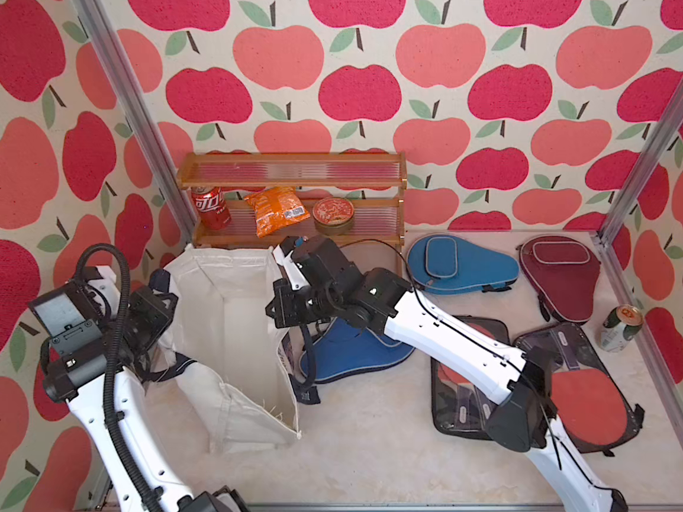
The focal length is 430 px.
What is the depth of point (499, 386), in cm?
52.9
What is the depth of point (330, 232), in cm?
102.0
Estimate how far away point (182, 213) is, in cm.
118.1
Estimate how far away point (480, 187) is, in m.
1.153
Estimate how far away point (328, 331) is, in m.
1.005
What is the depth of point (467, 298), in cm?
109.2
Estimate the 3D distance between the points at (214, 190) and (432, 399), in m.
0.652
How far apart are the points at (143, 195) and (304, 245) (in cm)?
60.1
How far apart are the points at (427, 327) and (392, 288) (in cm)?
7.2
